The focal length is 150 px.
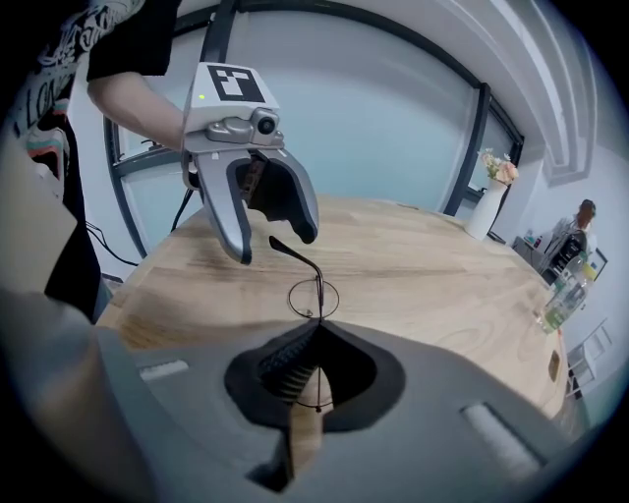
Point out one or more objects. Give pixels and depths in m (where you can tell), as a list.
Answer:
- glasses (286, 250)
- wooden table (422, 275): 0.211 m

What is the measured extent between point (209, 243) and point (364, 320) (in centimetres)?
25.0

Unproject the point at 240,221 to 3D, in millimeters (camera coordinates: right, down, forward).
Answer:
(-55, -19, 98)

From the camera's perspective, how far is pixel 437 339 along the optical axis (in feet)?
0.404

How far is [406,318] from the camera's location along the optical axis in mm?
146

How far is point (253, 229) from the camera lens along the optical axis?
26.2 centimetres

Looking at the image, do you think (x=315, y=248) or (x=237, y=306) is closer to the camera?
(x=237, y=306)

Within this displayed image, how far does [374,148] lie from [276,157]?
2.956 ft

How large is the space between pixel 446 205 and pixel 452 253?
1.132 m

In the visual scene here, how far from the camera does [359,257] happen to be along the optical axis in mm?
232

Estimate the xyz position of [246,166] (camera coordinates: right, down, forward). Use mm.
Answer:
(-67, -77, 122)

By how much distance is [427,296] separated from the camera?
0.176 meters

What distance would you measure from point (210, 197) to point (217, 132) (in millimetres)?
66

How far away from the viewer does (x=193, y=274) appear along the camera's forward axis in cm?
15.7

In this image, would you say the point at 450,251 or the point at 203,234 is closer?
the point at 203,234

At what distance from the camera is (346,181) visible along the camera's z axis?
88.3 cm

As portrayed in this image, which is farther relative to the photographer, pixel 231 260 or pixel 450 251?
pixel 450 251

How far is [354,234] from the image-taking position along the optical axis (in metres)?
0.295
